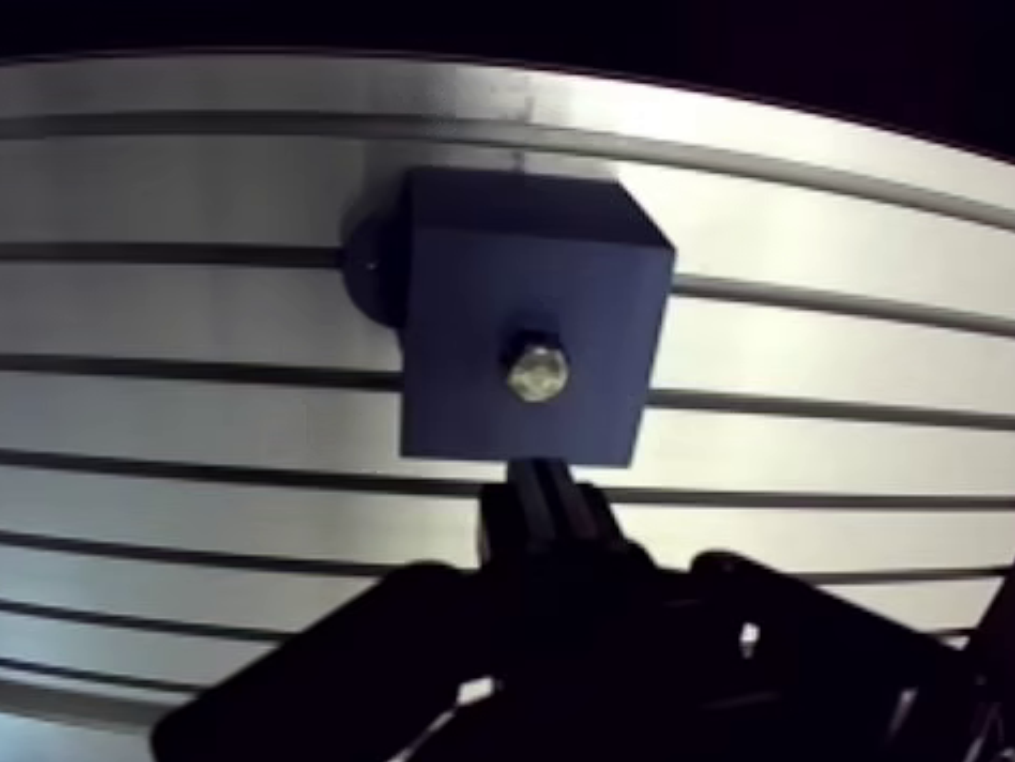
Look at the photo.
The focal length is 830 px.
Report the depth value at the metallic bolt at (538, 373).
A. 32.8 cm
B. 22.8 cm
B
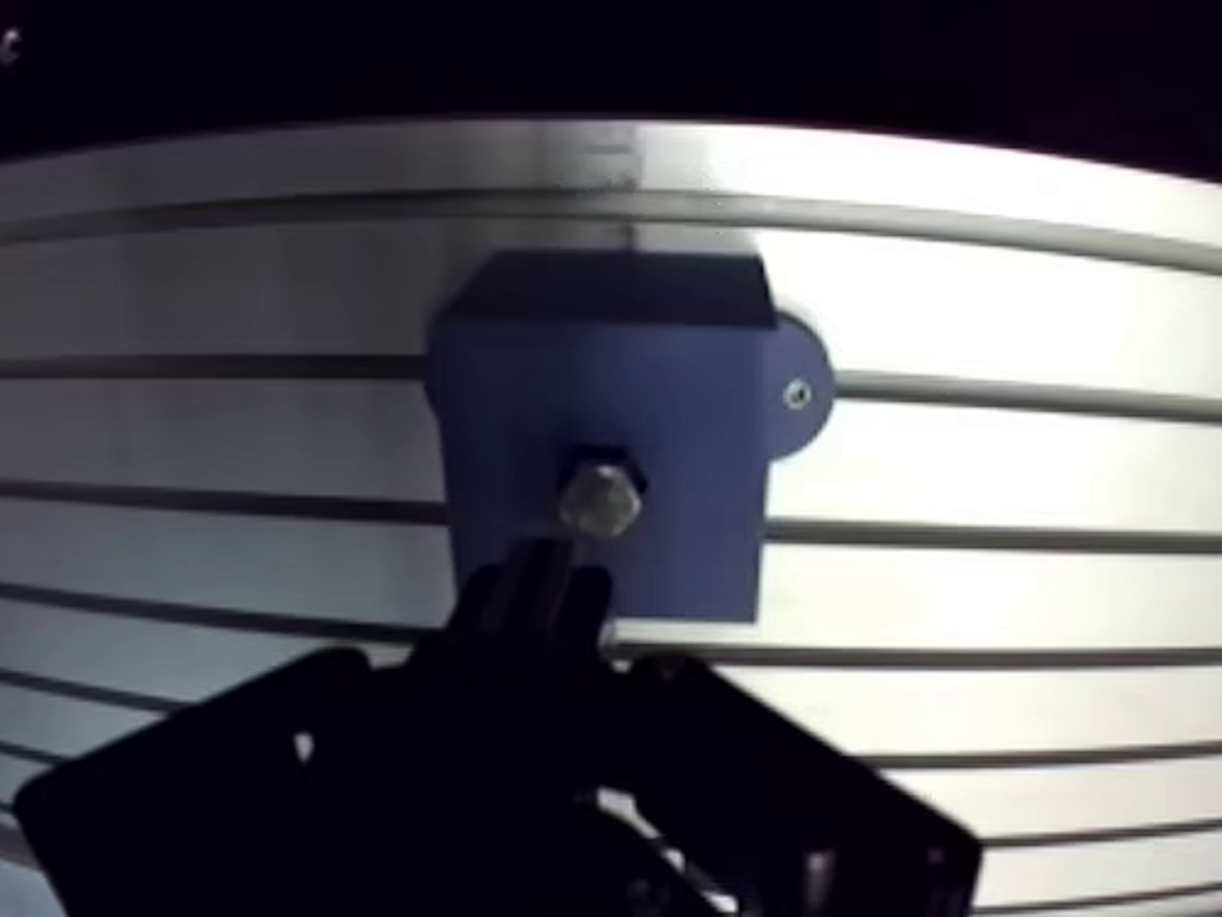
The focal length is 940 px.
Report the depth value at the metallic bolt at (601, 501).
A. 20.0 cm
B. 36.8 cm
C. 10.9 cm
A
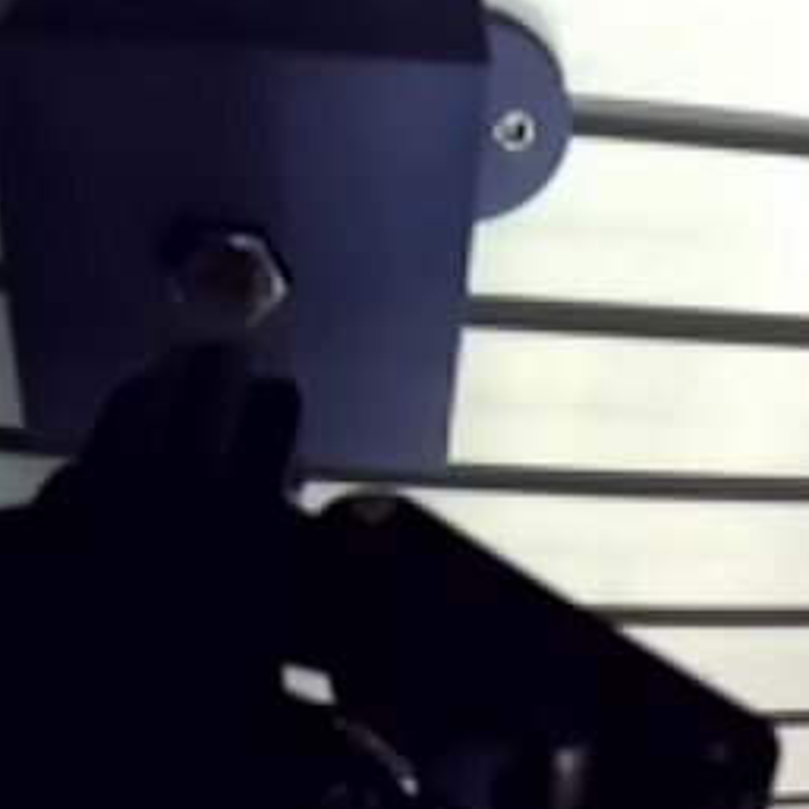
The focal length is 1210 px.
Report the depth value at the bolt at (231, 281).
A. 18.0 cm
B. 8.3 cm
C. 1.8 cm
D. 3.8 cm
A
